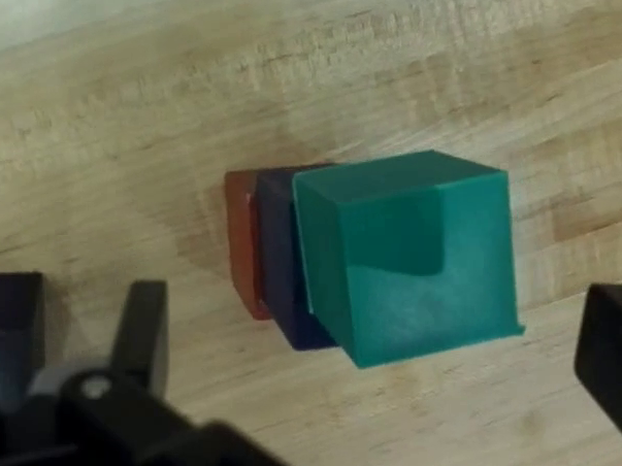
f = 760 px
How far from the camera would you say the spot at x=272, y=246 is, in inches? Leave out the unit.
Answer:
10
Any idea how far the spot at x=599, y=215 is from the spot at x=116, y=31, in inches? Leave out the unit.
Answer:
9
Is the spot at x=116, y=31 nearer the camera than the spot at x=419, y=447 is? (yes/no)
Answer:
Yes.
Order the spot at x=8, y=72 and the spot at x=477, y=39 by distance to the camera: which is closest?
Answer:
spot at x=8, y=72
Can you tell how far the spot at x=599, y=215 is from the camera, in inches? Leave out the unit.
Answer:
15
